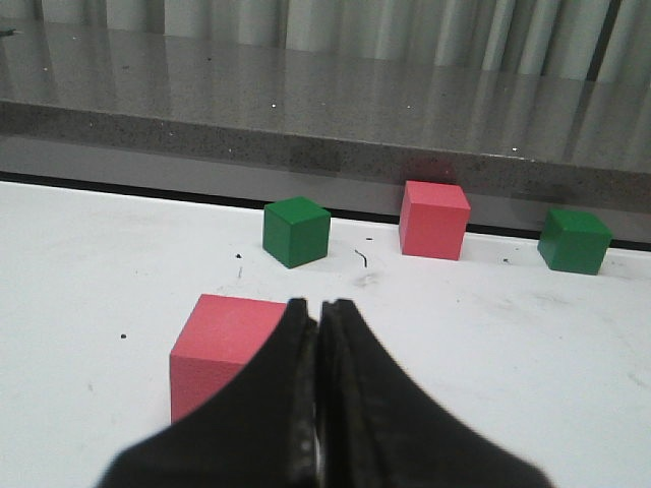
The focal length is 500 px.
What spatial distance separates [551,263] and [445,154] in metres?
0.16

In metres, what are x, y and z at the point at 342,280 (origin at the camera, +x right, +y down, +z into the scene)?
(0.015, 0.056, 0.473)

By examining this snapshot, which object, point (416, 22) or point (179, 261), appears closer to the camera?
point (179, 261)

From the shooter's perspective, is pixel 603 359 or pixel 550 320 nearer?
pixel 603 359

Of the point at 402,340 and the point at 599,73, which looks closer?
the point at 402,340

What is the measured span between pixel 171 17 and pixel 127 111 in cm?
65.6

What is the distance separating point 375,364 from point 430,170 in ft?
1.61

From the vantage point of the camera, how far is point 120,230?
0.52m

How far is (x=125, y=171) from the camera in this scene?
0.59 meters

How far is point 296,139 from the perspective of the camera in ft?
1.82

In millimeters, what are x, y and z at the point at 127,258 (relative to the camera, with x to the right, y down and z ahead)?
(-187, 35, 471)

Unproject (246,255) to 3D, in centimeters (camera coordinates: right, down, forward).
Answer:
(-7.9, 3.4, 49.7)

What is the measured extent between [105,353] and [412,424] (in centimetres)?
34.4

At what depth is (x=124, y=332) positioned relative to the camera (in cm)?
37.9

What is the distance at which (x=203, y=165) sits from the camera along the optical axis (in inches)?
22.79

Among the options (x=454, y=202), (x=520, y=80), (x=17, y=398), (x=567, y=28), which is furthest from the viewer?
(x=567, y=28)

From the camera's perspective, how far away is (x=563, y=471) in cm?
30.4

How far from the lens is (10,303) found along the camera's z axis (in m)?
0.40

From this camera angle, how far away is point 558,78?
1.11m

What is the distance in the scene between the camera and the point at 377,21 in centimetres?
111.8

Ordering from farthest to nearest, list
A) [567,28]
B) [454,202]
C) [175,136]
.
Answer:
1. [567,28]
2. [175,136]
3. [454,202]

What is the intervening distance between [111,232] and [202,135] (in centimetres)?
14.3

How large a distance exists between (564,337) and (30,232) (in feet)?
1.66
